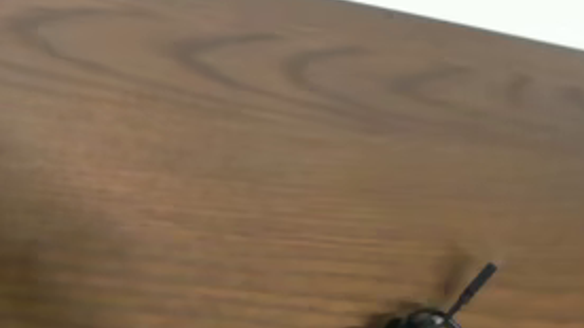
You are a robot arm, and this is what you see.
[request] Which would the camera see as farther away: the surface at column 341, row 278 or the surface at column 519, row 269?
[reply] The surface at column 519, row 269.
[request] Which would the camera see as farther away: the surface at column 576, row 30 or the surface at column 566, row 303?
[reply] The surface at column 576, row 30.
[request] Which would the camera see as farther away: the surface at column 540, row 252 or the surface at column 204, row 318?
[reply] The surface at column 540, row 252.
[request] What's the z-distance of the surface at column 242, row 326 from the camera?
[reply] 401 mm.
